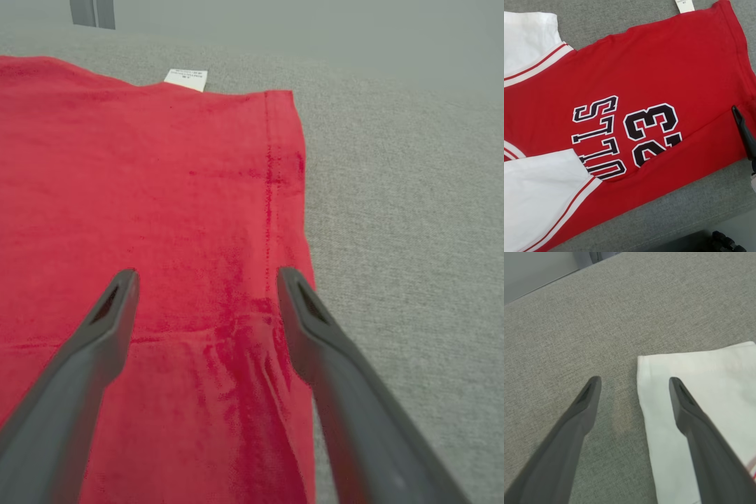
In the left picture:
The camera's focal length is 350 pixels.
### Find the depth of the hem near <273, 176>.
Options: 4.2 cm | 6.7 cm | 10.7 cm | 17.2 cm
17.2 cm

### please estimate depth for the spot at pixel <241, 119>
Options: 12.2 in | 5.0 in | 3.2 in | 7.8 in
7.8 in

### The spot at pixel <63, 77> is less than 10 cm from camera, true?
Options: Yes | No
No

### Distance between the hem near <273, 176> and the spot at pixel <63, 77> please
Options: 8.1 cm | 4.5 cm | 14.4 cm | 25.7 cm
14.4 cm

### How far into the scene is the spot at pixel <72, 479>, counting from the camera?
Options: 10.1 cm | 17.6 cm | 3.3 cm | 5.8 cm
5.8 cm

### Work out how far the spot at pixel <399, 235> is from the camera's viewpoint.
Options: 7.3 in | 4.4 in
7.3 in

